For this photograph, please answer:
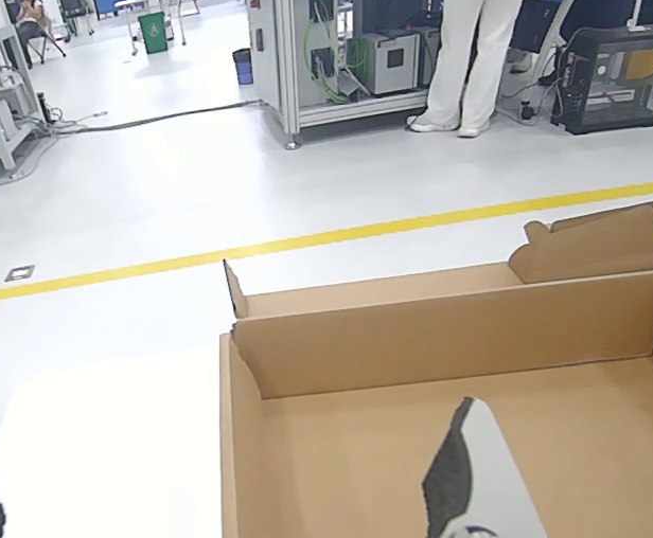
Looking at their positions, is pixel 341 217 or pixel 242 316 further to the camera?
pixel 341 217

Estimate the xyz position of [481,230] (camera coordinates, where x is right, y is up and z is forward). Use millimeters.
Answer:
(575, 134, 2187)

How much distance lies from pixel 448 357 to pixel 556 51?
10.959ft

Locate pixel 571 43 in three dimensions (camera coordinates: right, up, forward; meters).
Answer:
(1.181, 1.089, 3.039)

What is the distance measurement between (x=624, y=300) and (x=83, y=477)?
16.04 inches

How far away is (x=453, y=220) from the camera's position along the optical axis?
225.9 cm

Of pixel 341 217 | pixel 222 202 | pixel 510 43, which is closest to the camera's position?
pixel 341 217

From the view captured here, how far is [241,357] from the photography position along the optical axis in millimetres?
370

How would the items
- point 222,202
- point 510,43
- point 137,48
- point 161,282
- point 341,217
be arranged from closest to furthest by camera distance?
point 161,282 → point 341,217 → point 222,202 → point 510,43 → point 137,48

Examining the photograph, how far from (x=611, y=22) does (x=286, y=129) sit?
5.593 ft

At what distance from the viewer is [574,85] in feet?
10.088

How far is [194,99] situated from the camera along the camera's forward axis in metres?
4.232

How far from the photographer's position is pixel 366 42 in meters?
3.192

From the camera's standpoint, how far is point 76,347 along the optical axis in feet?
5.323

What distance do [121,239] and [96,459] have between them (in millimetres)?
2138

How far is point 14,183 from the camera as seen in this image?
10.031 feet

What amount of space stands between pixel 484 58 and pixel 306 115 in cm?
91.2

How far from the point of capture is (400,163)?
110.61 inches

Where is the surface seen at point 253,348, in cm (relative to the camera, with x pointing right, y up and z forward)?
(-5.2, -5.8, 37.8)

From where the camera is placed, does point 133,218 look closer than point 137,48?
Yes

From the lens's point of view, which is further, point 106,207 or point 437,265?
point 106,207

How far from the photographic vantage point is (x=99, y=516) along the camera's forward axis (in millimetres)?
294

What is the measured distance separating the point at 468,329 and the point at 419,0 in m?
3.404
